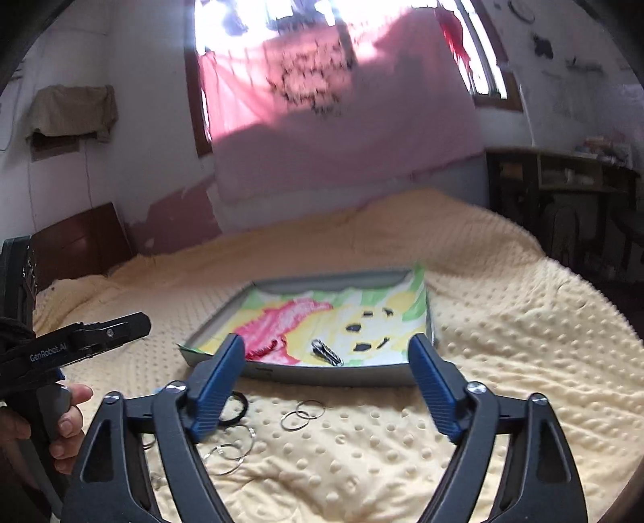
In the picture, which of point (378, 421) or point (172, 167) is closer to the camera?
point (378, 421)

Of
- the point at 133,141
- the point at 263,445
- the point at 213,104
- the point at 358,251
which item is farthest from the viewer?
the point at 133,141

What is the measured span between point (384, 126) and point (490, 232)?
730mm

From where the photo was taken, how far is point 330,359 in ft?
0.953

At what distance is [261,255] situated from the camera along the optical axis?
95.5 centimetres

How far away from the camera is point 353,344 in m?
0.310

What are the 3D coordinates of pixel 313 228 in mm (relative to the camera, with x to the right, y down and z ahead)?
(-46, -190, 1081)

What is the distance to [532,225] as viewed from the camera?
2.263 ft

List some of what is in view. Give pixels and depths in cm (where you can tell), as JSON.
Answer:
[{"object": "black band", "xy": [234, 406]}, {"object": "red beaded cord", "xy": [264, 349]}, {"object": "bedspread", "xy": [503, 362], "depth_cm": 20.1}, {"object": "grey tray", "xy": [322, 376], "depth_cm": 24.3}]

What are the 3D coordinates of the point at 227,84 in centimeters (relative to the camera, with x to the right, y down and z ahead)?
(-51.4, -99.8, 96.8)

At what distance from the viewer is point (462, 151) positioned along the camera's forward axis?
0.902m

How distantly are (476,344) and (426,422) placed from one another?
11.2cm

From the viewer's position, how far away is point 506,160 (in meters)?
0.748

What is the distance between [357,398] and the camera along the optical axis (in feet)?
0.739

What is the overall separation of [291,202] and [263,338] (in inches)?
36.26

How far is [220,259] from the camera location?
3.407 ft

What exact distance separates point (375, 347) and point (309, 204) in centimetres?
97.4

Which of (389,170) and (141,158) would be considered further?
(141,158)
